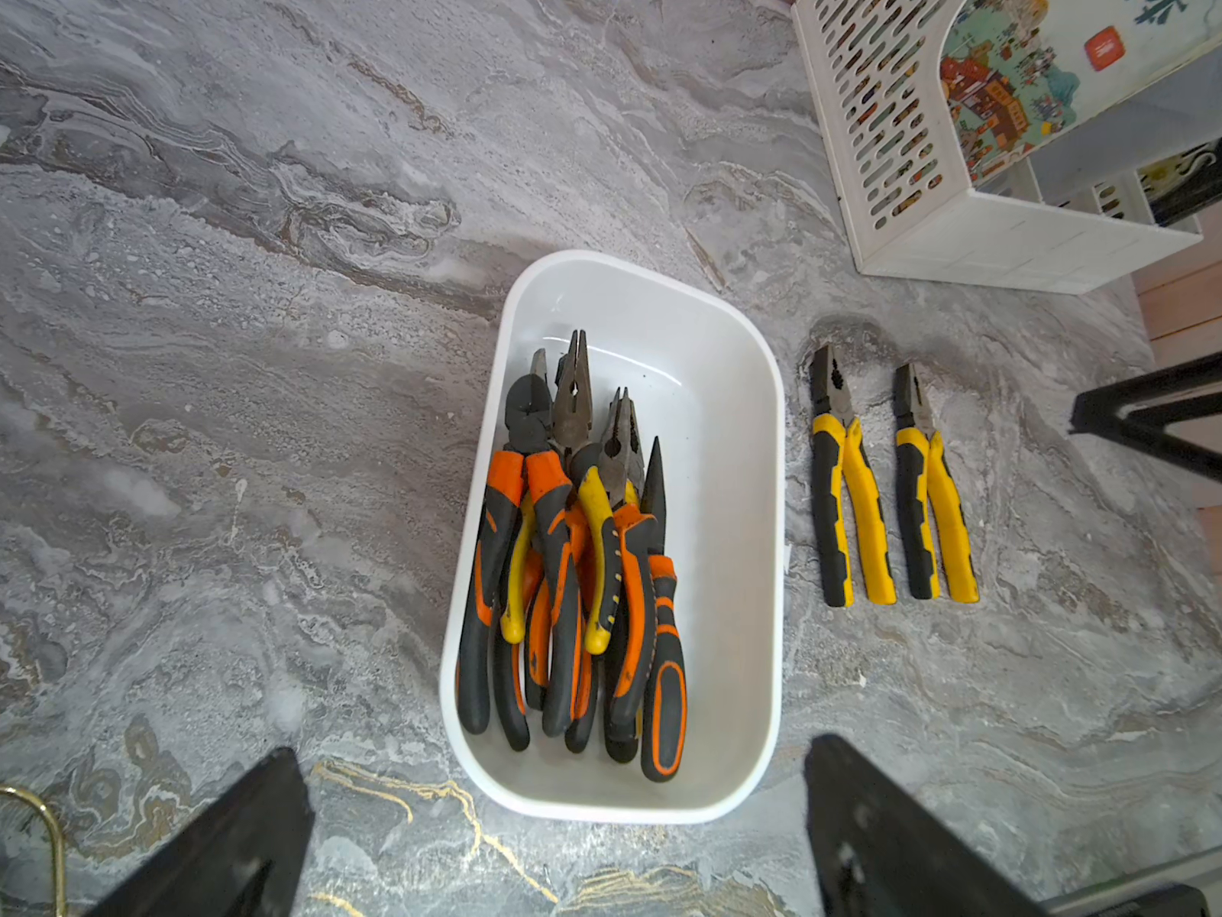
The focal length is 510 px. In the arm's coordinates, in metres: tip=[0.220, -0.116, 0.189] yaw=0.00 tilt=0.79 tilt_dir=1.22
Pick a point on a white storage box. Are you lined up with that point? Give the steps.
White storage box: at (673, 345)
Where the gripper would land if lowered vertically: (458, 684)
Error right in the picture ≈ 0.126 m
Error up in the picture ≈ 0.173 m
Picture right, in the arm's axes = (cos(yaw), sin(yaw)) = (cos(0.00), sin(0.00)) = (1.000, 0.000)
Picture up, in the arm's axes = (-sin(yaw), cos(yaw)) = (0.000, 1.000)
Move = error right × picture right + error up × picture up = 0.126 × (1.000, 0.000) + 0.173 × (0.000, 1.000) = (0.126, 0.173) m
New position = tip + move = (0.220, -0.116) + (0.126, 0.173) = (0.346, 0.057) m
Length of the move = √(0.126² + 0.173²) = 0.214 m
Lined up (within 0.02 m)? 0.214 ≥ 0.02, so no
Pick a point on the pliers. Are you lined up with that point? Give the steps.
Pliers: at (922, 475)
Where the gripper would land if lowered vertically: (458, 684)
Error right in the picture ≈ 0.343 m
Error up in the picture ≈ 0.117 m
Picture right, in the arm's axes = (cos(yaw), sin(yaw)) = (cos(0.00), sin(0.00)) = (1.000, 0.000)
Picture up, in the arm's axes = (-sin(yaw), cos(yaw)) = (0.000, 1.000)
Move = error right × picture right + error up × picture up = 0.343 × (1.000, 0.000) + 0.117 × (0.000, 1.000) = (0.343, 0.117) m
New position = tip + move = (0.220, -0.116) + (0.343, 0.117) = (0.563, 0.001) m
Length of the move = √(0.343² + 0.117²) = 0.362 m
Lined up (within 0.02 m)? 0.362 ≥ 0.02, so no
